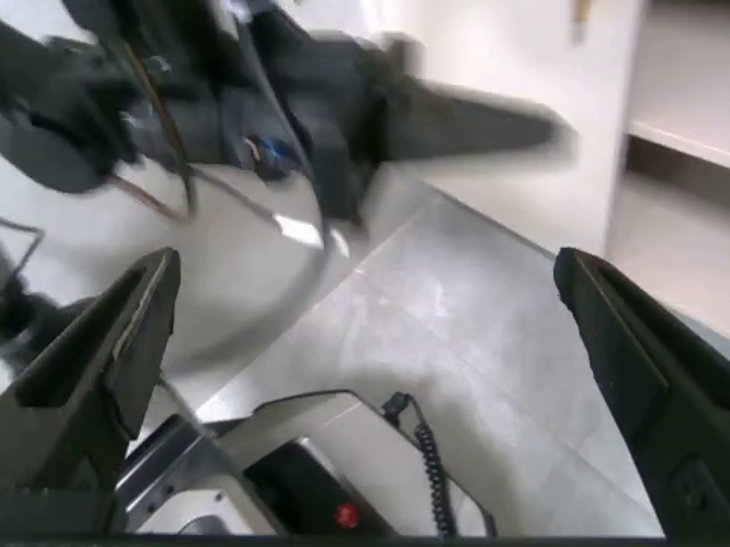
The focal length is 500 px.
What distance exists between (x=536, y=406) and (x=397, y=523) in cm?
45.2

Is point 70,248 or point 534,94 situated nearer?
point 534,94

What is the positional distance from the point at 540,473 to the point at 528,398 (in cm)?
15.4

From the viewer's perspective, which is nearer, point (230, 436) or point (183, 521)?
point (183, 521)

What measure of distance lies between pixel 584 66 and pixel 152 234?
2.393ft

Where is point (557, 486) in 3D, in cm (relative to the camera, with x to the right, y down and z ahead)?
(36.5, 40.7, 97.3)

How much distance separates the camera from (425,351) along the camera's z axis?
3.980 ft

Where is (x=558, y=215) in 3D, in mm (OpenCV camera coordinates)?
(248, -75, 658)

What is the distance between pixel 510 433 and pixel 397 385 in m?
0.269

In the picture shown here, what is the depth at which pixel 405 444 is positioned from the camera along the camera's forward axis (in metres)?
0.826

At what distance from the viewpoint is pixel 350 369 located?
49.01 inches

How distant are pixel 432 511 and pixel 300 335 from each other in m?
0.664

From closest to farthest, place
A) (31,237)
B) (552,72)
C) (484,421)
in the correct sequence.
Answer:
1. (552,72)
2. (31,237)
3. (484,421)

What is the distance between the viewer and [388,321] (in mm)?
1289

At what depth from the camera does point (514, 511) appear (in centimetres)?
97.2

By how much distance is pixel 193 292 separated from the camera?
3.359ft

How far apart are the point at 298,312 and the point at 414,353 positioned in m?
0.320

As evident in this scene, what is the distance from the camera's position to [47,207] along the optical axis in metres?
0.735

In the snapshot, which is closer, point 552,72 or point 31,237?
point 552,72

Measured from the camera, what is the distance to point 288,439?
0.840 metres

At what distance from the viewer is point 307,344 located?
1.318 meters

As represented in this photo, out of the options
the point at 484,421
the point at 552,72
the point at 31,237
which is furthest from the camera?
the point at 484,421

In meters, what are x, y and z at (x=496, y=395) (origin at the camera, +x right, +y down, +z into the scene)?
(0.285, 0.266, 1.107)
